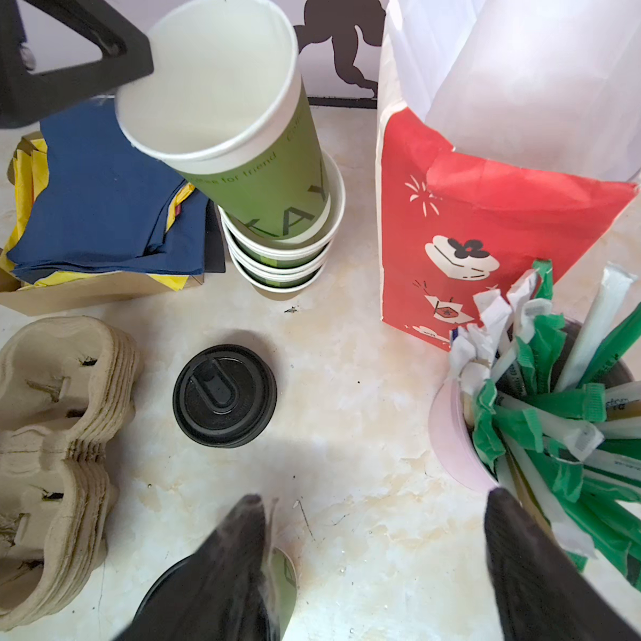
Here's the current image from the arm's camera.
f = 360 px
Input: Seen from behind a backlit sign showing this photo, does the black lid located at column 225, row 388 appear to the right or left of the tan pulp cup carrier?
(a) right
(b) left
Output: (b) left
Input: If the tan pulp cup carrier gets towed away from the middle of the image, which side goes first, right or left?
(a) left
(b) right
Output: (a) left
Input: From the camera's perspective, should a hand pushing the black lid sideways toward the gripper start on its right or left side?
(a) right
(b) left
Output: (b) left
